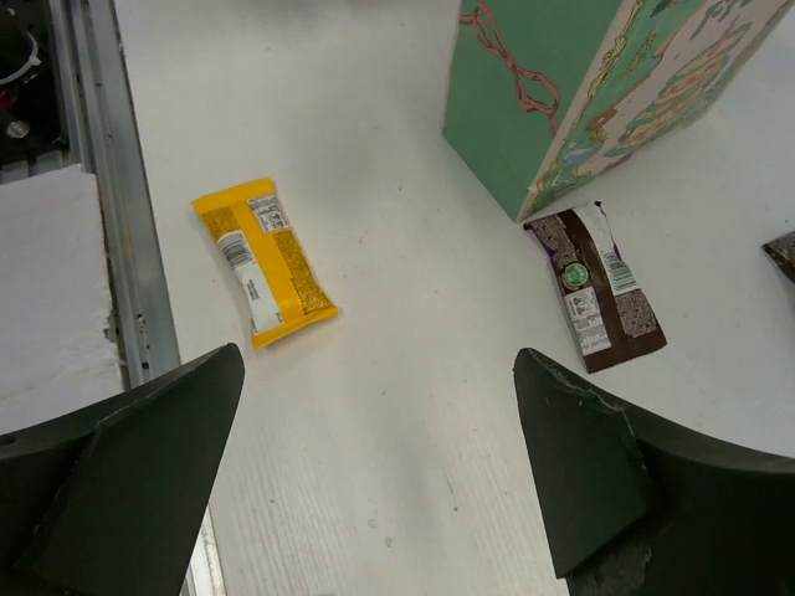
Query: The yellow foil-wrapped snack bar at (x=244, y=217) — how far ahead of the fingertips along the approach axis (cm)? A rough figure will do.
Result: 21 cm
Query: Looking at the image, does the yellow foil-wrapped snack bar at (x=244, y=217) sit to the right of the end effector?
Result: no
